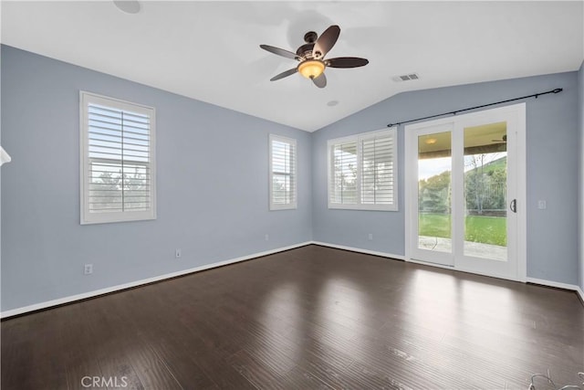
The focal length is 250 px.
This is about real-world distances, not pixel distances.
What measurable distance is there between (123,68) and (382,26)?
10.4ft

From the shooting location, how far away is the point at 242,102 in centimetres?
436

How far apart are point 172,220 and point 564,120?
5.54 meters

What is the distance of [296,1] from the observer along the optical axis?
2297 mm

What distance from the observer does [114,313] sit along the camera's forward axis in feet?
8.65

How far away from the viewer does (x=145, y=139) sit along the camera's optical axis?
139 inches

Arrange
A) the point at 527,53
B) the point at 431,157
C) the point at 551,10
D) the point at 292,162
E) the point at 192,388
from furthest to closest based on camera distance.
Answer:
the point at 292,162
the point at 431,157
the point at 527,53
the point at 551,10
the point at 192,388

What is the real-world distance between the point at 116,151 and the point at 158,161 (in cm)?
53

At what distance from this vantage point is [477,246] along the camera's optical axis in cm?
384

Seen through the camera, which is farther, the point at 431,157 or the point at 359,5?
the point at 431,157

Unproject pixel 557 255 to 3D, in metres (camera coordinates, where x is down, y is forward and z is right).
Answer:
(0.79, 3.24, 3.49)

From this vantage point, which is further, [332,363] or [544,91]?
[544,91]

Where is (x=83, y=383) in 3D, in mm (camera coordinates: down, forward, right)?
(1271, 1667, -1410)

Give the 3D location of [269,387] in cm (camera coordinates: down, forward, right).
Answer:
(127, 162, -15)

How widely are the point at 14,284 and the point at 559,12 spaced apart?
19.5 ft

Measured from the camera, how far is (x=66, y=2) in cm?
216

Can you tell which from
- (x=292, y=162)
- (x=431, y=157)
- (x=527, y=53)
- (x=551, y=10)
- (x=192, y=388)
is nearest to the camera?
(x=192, y=388)

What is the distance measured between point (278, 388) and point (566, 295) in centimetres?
369

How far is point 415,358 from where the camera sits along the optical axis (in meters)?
1.87

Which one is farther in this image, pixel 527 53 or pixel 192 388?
pixel 527 53

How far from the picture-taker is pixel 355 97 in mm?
4570

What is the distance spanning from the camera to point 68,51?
273cm

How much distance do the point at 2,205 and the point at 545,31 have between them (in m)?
5.80
